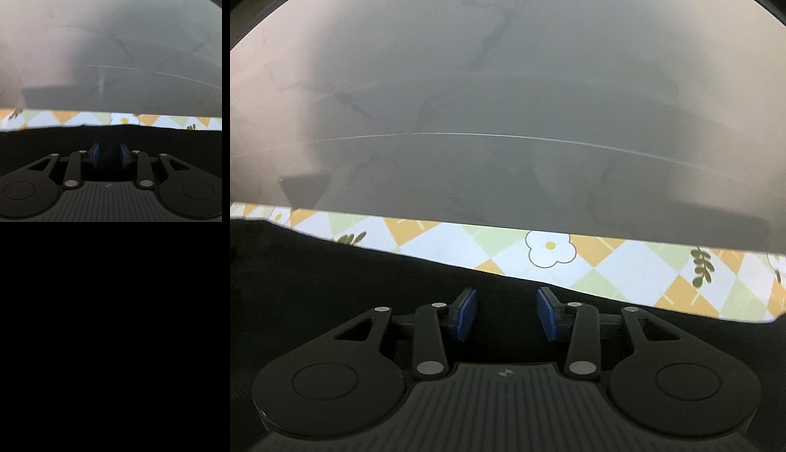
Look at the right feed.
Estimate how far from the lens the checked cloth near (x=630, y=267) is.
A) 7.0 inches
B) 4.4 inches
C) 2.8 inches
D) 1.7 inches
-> A
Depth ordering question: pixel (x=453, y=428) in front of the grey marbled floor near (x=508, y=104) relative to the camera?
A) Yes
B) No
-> A
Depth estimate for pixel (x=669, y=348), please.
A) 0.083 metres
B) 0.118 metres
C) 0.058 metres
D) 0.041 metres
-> C
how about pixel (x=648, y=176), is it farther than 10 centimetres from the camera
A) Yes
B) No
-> A
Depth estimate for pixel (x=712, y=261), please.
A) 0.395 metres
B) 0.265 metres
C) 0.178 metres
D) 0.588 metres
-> C
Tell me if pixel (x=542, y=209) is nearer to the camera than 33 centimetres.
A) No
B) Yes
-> A
